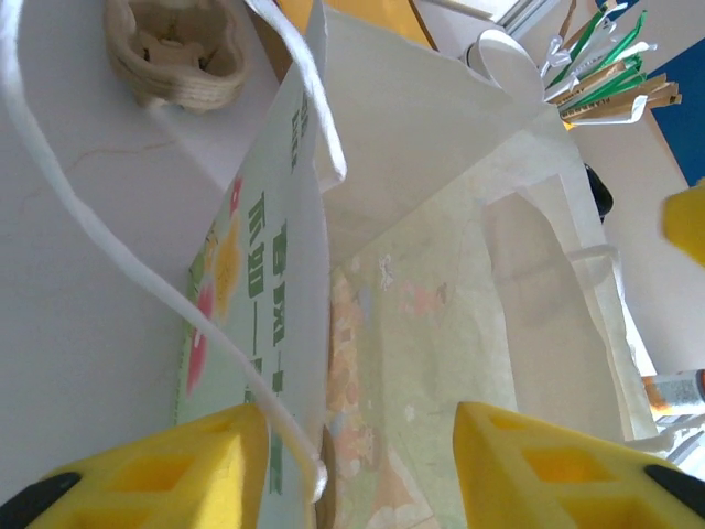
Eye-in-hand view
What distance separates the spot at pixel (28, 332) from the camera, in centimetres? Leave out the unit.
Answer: 28
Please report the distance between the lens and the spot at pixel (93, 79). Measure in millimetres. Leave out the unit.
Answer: 362
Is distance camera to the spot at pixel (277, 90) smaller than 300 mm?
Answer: No.
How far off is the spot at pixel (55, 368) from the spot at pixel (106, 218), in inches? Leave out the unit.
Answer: 4
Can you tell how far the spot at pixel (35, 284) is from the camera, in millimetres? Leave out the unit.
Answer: 291
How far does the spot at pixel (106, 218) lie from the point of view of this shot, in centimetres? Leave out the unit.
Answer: 33
